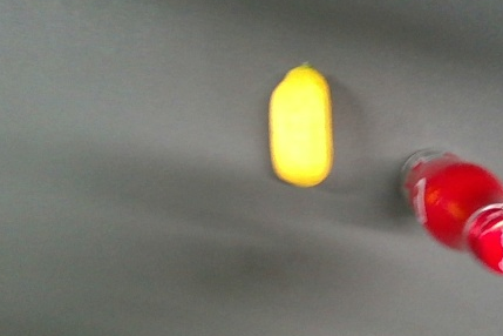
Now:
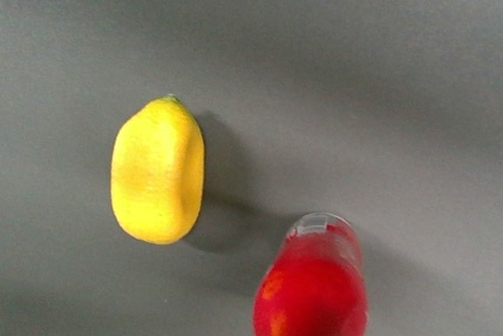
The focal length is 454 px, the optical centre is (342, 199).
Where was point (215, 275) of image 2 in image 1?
[344, 213]
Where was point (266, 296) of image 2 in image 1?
[434, 194]
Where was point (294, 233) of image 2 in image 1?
[419, 162]
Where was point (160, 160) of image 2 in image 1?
[312, 113]
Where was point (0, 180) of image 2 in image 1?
[162, 154]
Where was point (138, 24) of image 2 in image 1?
[264, 9]
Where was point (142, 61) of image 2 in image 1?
[270, 40]
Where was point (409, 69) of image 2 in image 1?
[491, 20]
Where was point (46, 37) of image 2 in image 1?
[190, 30]
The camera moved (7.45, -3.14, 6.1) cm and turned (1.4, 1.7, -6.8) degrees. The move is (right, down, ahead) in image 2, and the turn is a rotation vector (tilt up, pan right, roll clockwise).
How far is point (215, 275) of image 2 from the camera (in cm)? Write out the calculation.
Match in image 1: (344, 213)
Lens distortion: small
With the camera's turn undone = (344, 213) rotated by (-1.4, -1.7, 6.8) degrees = (328, 223)
Shift in x = 328 - 215 = 113 px
Pixels from centre = 328 - 342 = -14 px
Depth = (focal length * move right - pixels from centre * move ahead) / shift = (454 * 7.45 - (-14) * 6.1) / 113 = (3382.3 - (-85.4)) / 113 = 3467.7 / 113 = 30.7 cm
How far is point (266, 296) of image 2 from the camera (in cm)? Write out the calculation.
Match in image 1: (434, 194)
Lens distortion: small
With the camera's turn undone = (434, 194) rotated by (-1.4, -1.7, 6.8) degrees = (419, 215)
Shift in x = 419 - 266 = 153 px
Pixels from centre = 419 - 342 = 77 px
Depth = (focal length * move right - pixels from centre * move ahead) / shift = (454 * 7.45 - 77 * 6.1) / 153 = (3382.3 - 469.7) / 153 = 2912.6 / 153 = 19.0 cm
